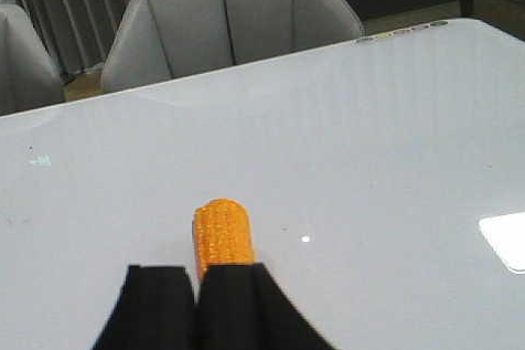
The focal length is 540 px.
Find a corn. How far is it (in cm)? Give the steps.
Position in the image: (223, 234)
Edges: (194, 241), (251, 232)
Size in pixels = √((251 - 194)² + (241 - 232)²) = 58 px
True size ≈ 4.2 cm
Distance from the camera = focal length · true size / size in pixels = 540 · 4.2 / 58 = 39.1 cm
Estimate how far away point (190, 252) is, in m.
0.45
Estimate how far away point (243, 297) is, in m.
0.11
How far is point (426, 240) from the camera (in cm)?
39.9
